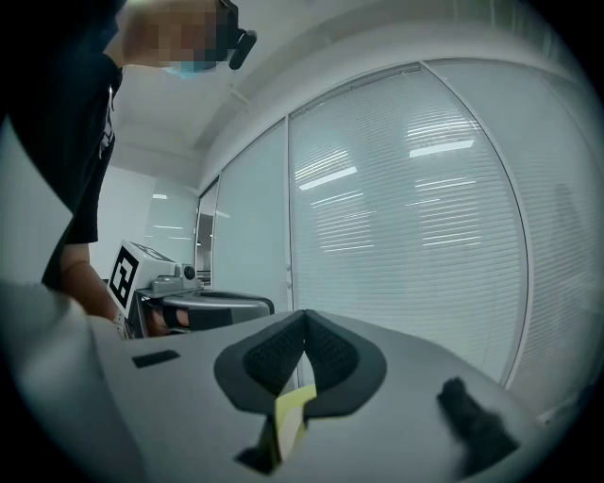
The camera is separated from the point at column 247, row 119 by 1.373 metres.
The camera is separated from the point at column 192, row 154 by 2.024 metres.
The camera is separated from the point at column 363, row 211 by 0.598 metres.
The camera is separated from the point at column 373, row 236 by 0.568 metres.
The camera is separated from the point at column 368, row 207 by 0.588 metres.
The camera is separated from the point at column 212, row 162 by 1.808 metres.
